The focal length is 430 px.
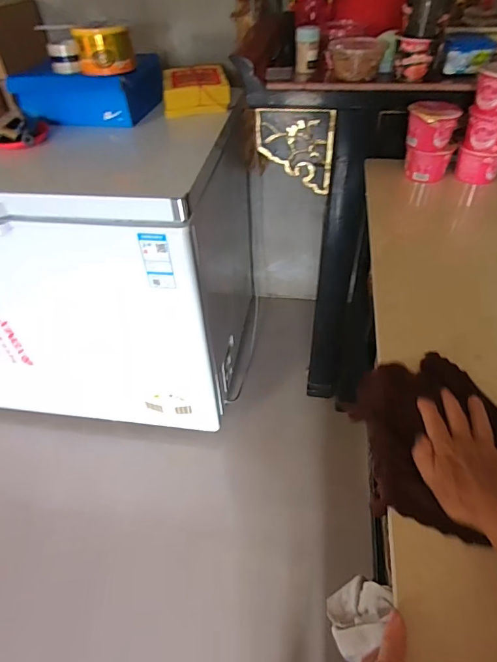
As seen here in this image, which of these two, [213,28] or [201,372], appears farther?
[213,28]

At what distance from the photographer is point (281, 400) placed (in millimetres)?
1559

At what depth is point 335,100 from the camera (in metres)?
0.963

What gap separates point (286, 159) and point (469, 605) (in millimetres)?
941

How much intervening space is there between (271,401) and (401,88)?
1048mm

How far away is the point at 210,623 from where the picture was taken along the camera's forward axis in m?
1.327

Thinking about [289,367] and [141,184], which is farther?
[289,367]

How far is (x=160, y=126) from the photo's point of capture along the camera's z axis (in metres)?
1.203

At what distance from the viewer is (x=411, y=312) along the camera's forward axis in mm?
710

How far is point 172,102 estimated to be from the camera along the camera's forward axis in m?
1.177

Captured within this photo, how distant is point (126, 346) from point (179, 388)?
21.1 centimetres

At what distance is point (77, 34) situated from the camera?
1.030m

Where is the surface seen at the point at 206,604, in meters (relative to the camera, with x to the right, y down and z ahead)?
(-0.134, 0.871, 1.352)

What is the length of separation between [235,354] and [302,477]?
53.3 cm

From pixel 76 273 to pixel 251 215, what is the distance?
709mm

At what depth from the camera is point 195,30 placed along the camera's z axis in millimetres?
1395

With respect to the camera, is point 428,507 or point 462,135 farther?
point 462,135

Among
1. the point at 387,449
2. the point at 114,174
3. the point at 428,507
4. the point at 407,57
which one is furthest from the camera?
the point at 114,174

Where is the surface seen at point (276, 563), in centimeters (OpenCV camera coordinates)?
(9.2, 75.3, 137.6)

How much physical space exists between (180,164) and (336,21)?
539mm

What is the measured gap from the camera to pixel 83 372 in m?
1.420

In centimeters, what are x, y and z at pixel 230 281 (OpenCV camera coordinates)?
(-7.4, -20.4, 176.6)

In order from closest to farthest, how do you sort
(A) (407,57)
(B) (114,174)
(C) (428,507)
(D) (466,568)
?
(D) (466,568)
(C) (428,507)
(A) (407,57)
(B) (114,174)
